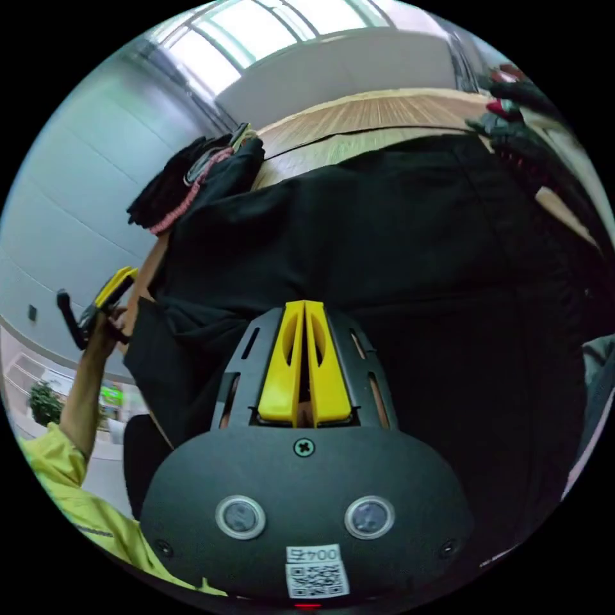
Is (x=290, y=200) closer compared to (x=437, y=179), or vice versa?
(x=437, y=179)

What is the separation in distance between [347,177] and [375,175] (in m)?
0.042

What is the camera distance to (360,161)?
0.218 metres

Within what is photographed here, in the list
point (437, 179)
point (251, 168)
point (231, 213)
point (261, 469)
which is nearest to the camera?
point (261, 469)

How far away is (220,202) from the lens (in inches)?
11.94

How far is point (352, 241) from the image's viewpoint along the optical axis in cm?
19.1

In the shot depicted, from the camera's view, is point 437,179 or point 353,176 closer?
point 437,179

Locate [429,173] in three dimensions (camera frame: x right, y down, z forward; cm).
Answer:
(15.7, -18.0, 15.8)

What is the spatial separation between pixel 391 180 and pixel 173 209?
92.1 cm

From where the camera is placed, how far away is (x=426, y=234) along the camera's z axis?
15.1 cm

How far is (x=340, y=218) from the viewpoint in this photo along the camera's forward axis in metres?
0.207

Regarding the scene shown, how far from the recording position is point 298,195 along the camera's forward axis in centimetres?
24.7

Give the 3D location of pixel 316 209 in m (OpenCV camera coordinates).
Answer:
(0.012, -0.142, 0.225)

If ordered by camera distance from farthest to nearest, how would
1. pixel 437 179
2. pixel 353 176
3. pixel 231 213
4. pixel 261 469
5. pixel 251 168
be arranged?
pixel 251 168, pixel 231 213, pixel 353 176, pixel 437 179, pixel 261 469

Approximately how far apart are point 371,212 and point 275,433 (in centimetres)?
22.8

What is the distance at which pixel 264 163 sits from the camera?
47.1 cm

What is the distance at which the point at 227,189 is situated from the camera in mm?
346

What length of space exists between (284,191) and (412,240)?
0.727 feet

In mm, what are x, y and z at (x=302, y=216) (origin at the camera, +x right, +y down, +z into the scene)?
(-9, -136, 233)

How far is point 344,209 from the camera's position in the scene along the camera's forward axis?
20.8 centimetres

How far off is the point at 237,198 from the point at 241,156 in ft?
0.780

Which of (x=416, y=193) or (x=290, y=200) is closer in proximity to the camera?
(x=416, y=193)

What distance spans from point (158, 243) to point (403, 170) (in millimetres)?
1199
